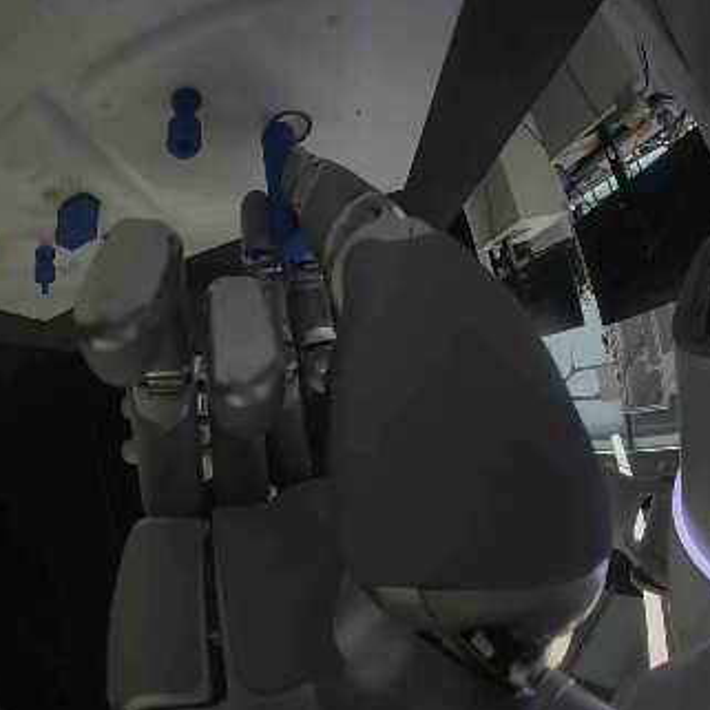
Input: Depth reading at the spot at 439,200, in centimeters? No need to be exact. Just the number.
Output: 29
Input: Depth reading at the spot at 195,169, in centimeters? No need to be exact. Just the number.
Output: 13
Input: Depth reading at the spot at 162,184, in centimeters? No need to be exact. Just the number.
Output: 13
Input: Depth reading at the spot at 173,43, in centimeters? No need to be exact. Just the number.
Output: 7
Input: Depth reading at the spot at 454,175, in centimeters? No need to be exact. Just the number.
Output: 24
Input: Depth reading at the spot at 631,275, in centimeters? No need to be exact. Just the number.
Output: 79
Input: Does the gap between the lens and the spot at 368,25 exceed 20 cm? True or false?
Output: false
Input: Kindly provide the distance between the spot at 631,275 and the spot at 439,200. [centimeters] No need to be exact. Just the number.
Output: 105
